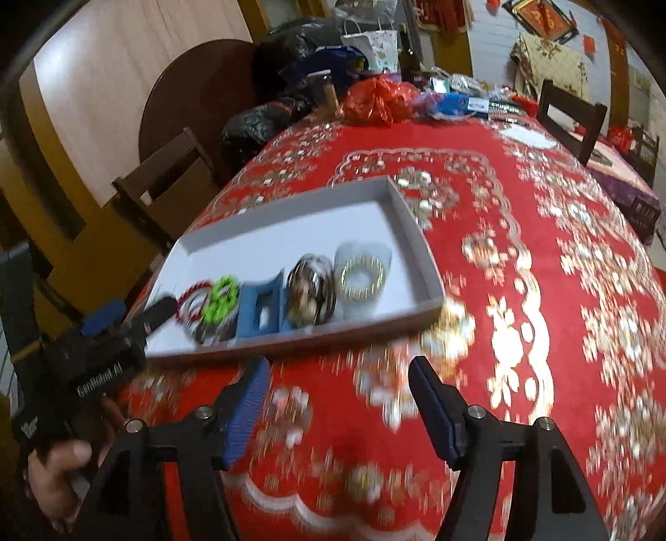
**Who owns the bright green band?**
Can't tell from the photo.

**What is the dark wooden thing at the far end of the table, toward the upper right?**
It is a dark wooden chair.

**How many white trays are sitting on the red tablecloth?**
There is one white tray on the tablecloth.

**From the camera, how far is point (288,89), in centimetres?**
Its depth is about 101.6 cm.

**depth of point (406,472)
(in centimetres)**
Its depth is about 14.4 cm.

**Can you tell if the spot located at (520,258) is closer to the camera than point (396,313)?**
no

**what is the distance from camera to point (217,254) minus the distance to point (401,222)
(in centimetres)**
5.8 cm behind.

